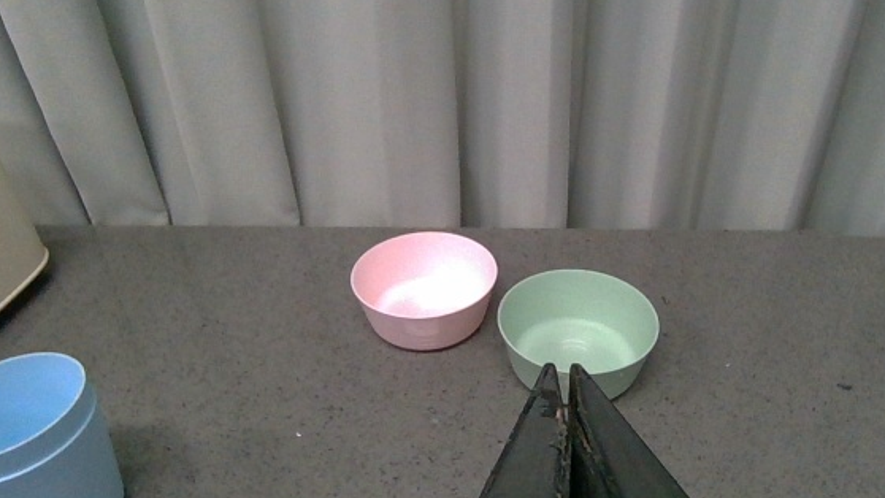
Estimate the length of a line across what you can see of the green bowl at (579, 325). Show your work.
Actual size ≈ 11.6 cm
Edges: (500, 333), (658, 333)
Size in pixels = 658 − 500 = 158 px
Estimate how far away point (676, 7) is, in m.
0.552
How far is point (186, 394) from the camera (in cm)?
46.6
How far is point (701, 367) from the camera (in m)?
0.487
